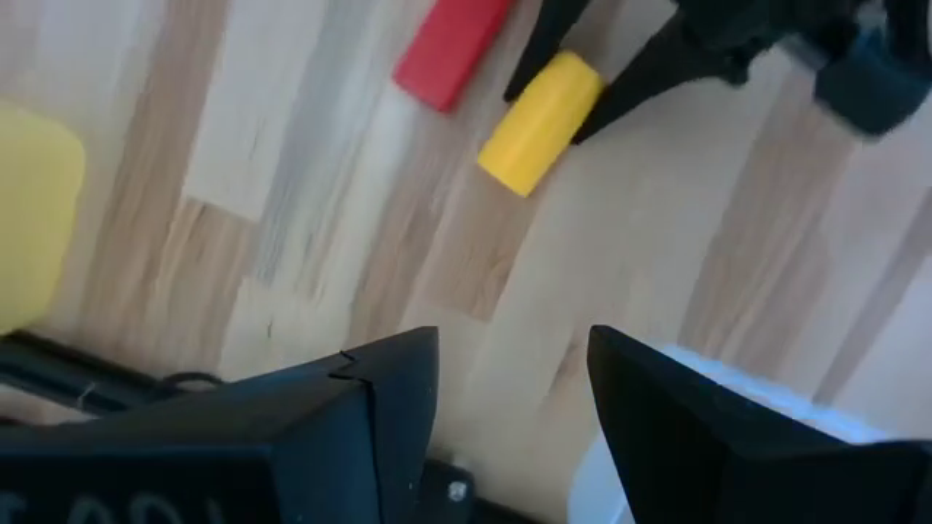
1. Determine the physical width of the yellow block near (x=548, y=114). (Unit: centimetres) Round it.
3
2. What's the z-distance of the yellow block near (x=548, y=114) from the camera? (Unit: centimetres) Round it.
20
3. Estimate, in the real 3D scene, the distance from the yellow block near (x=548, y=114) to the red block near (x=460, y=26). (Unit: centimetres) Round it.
6
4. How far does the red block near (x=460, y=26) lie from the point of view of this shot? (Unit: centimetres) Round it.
22
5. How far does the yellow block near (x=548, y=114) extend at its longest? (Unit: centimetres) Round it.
6
